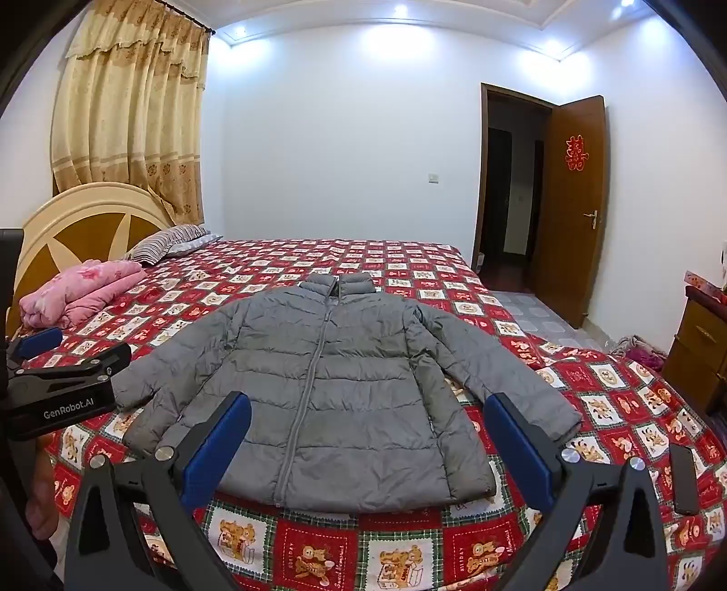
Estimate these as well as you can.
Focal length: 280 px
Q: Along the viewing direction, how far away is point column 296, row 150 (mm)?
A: Around 2199 millimeters.
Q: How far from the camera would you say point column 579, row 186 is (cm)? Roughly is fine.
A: Around 170 centimeters.
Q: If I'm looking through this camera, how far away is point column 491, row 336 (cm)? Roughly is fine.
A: Around 57 centimeters.
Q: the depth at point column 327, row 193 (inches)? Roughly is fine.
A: Around 93 inches.
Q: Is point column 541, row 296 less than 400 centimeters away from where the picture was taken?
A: Yes.
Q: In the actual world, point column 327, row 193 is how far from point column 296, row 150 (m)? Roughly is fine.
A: Around 0.53 meters.
